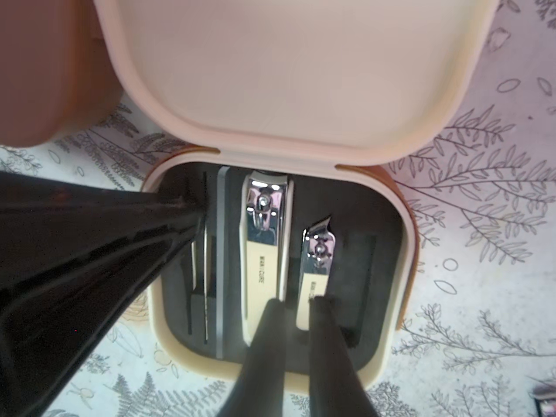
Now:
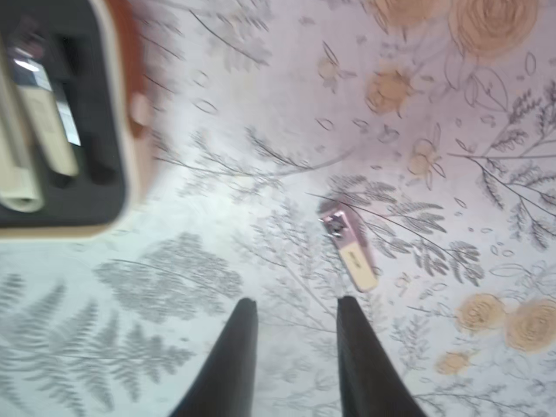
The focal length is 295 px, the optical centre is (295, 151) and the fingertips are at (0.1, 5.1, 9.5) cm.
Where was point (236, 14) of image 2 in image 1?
[507, 216]
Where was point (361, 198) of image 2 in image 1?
out of view
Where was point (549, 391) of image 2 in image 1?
out of view
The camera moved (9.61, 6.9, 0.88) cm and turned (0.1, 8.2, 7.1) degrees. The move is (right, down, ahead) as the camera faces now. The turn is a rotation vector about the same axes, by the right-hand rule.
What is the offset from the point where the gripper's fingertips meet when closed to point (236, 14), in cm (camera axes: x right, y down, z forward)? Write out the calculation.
In image 1: (507, 216)
Lens distortion: small
Without the rotation = (507, 216) rotated by (-0.1, -8.2, -7.1) degrees = (454, 189)
Shift in x = 454 − 236 = 218 px
Pixels from centre = 454 − 295 = 159 px
Depth = (focal length × move right − pixels from centre × move ahead) ÷ shift = (295 × 9.61 − 159 × 0.88) ÷ 218 = (2834.95 − 139.92) ÷ 218 = 2695.03 ÷ 218 = 12.4 cm
Right of the camera ≈ -2.4 cm
Down from the camera ≈ -5.4 cm
From the fingertips = (right, down, depth) − fingertips = (-2.4, -5.4, 12.4) − (0.1, 5.1, 9.5) = (-2.5, -10.5, 2.9) cm
If I closed now, would that point be between the fingertips? no
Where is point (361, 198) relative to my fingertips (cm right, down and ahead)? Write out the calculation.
In image 1: out of view, so can't triangulate
Depth ≈ 15.2 cm
Right of the camera ≈ 3.4 cm
Down from the camera ≈ 2.2 cm
From the fingertips = (right, down, depth) − fingertips = (3.4, 2.2, 15.2) − (0.1, 5.1, 9.5) = (3.3, -2.9, 5.7) cm
If I closed now, would that point be between the fingertips? no
